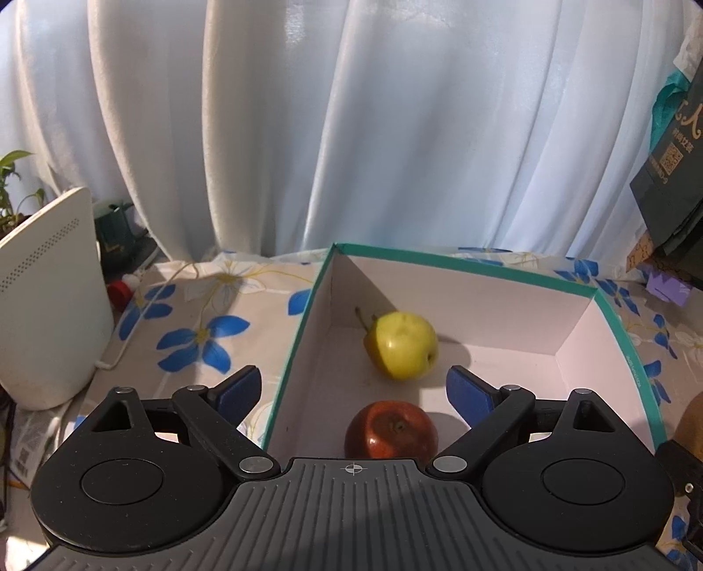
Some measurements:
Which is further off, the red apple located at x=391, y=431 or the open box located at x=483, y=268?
open box
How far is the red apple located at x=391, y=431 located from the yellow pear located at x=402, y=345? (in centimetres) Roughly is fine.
9
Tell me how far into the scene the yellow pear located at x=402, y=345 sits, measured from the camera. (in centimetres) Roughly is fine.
29
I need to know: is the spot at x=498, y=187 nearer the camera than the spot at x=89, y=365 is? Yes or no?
No.
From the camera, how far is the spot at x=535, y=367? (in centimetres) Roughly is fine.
33
